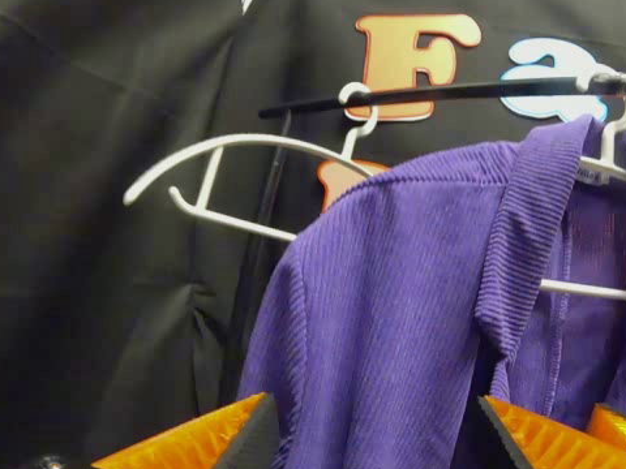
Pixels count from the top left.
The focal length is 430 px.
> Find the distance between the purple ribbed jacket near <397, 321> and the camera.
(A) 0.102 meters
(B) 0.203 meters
(B) 0.203 meters
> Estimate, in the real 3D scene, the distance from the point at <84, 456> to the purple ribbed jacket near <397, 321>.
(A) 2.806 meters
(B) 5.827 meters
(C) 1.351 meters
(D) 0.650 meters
(D) 0.650 meters
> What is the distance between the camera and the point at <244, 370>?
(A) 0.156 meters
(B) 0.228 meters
(B) 0.228 meters
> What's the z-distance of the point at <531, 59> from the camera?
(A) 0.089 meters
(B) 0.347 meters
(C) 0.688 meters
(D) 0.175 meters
(C) 0.688 meters
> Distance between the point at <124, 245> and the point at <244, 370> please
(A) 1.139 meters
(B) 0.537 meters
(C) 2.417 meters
(B) 0.537 meters
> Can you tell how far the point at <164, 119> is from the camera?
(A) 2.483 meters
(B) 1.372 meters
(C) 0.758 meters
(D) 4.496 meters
(C) 0.758 meters
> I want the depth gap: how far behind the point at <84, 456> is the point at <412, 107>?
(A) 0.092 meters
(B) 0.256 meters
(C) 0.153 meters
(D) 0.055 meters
(B) 0.256 meters
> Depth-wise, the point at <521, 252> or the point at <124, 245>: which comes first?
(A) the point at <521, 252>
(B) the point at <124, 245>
(A) the point at <521, 252>
